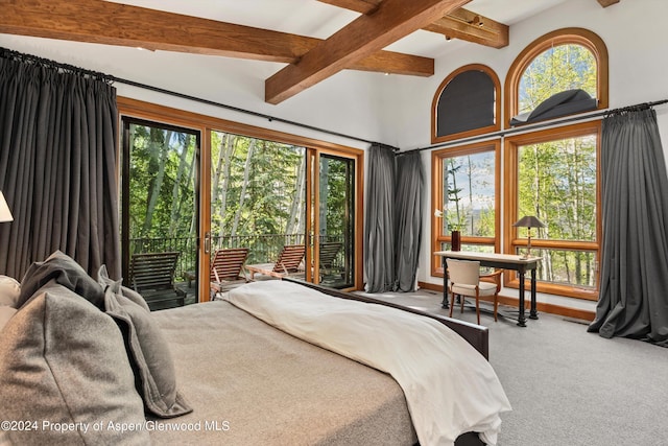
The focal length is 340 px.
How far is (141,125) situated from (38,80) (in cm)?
84

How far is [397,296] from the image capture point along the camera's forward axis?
5.22 metres

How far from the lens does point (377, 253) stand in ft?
17.7

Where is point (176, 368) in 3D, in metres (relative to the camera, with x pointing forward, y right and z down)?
(1.33, -0.62, 0.57)

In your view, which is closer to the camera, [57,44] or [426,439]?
[426,439]

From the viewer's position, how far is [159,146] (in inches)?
139

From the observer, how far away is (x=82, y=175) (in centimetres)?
283

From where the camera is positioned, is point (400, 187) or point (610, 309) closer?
point (610, 309)

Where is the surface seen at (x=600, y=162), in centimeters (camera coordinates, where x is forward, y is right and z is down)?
(387, 303, -69)

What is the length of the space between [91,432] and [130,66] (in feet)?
11.5

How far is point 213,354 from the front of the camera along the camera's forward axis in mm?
1456

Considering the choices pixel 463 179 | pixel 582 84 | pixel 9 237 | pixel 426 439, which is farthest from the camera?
pixel 463 179

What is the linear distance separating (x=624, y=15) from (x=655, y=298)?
3.02 m

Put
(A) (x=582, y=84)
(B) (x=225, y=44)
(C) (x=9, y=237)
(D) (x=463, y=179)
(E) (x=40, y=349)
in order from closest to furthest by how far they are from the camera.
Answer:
(E) (x=40, y=349), (C) (x=9, y=237), (B) (x=225, y=44), (A) (x=582, y=84), (D) (x=463, y=179)

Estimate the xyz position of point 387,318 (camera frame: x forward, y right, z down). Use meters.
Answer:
(1.58, 0.25, 0.44)

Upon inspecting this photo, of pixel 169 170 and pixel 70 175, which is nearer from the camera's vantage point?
pixel 70 175

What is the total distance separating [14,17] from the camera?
2.38 metres

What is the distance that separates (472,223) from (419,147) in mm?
1502

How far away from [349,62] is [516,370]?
3.03 metres

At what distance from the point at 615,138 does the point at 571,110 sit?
25.3 inches

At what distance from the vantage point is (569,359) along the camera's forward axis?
2.84m

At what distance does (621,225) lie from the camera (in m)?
3.51

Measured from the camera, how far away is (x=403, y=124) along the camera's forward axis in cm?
589
